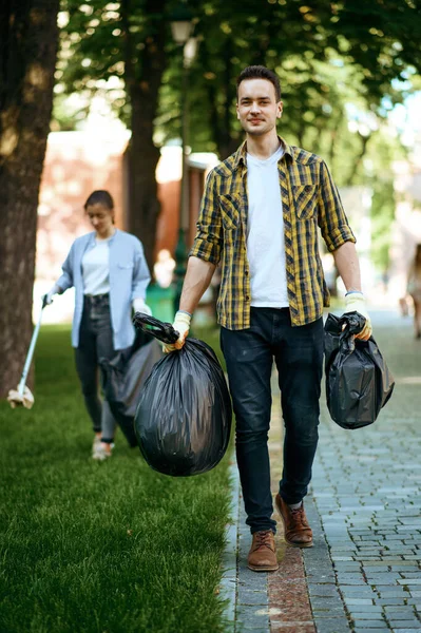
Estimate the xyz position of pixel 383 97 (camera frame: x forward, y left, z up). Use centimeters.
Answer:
(1619, -241, 306)

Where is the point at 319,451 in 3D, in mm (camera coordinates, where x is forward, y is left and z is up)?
(8484, -795, -984)

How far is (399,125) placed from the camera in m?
29.8

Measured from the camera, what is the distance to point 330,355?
517 centimetres

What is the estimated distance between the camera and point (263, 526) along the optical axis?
203 inches

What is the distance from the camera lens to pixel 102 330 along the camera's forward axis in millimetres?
7918

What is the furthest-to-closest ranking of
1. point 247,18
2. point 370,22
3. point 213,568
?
point 247,18 → point 370,22 → point 213,568

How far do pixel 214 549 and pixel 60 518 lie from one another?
3.31 ft

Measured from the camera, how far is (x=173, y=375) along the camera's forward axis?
5.06 m

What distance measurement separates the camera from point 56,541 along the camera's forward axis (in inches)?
213

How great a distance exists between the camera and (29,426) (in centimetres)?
959

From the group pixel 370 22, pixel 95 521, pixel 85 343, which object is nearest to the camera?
pixel 95 521

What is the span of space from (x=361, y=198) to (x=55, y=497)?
88.4ft

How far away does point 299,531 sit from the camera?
548 centimetres

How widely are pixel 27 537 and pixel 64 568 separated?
0.66 meters

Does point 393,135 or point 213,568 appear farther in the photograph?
point 393,135

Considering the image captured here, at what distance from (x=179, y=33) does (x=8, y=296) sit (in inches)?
211

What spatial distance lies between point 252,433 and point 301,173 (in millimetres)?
1170

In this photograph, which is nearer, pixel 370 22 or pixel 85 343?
pixel 85 343

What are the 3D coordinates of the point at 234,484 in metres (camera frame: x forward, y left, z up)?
(7.05, -0.15, -1.02)

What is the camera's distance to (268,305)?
201 inches

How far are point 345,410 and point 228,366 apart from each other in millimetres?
574
